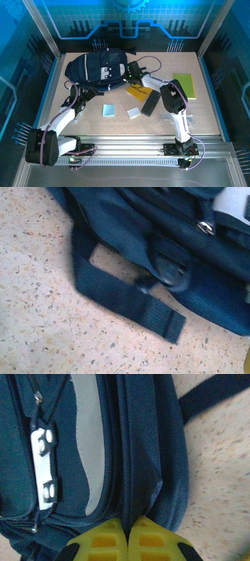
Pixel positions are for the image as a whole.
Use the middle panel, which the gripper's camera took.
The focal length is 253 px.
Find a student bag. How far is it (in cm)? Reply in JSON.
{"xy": [188, 239], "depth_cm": 19.6}
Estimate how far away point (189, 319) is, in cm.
22.3
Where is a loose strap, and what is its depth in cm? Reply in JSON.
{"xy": [122, 297], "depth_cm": 18.9}
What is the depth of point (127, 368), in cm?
18.7
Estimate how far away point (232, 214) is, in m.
0.217
